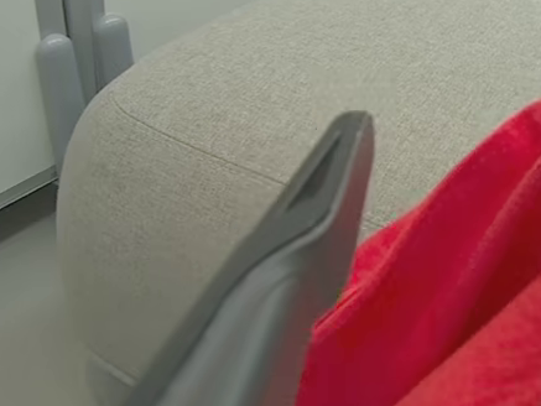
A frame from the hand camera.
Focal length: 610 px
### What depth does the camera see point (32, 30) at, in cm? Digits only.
68.8

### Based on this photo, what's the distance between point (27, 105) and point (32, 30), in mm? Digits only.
83

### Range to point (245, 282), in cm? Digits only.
8.1

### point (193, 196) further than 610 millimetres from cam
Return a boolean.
false

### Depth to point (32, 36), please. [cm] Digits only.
69.2

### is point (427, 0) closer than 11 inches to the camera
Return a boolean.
false

